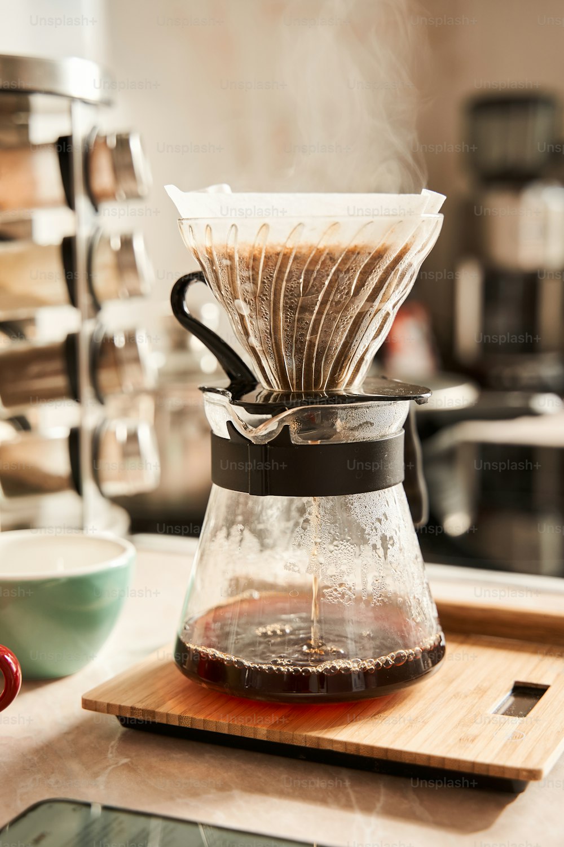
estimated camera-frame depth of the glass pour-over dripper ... 0.62m
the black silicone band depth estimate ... 0.62m
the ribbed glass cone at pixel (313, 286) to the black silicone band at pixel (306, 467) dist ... 0.08m
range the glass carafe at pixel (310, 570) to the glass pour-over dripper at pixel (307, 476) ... 0.05m
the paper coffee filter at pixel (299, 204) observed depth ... 0.63m
